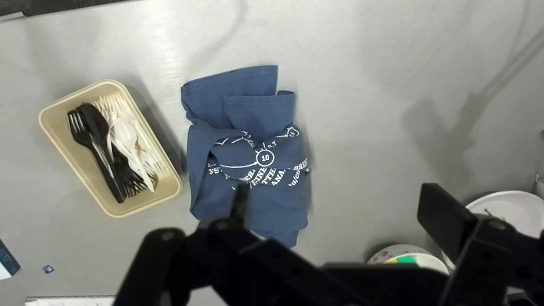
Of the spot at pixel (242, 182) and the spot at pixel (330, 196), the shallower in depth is the spot at pixel (242, 182).
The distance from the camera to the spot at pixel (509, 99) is 22 inches.
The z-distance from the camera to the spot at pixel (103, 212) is 24 inches.
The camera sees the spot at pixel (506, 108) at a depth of 23 inches.
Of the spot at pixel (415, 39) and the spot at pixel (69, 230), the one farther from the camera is the spot at pixel (69, 230).
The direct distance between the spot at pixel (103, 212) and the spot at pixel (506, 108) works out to 31 inches.
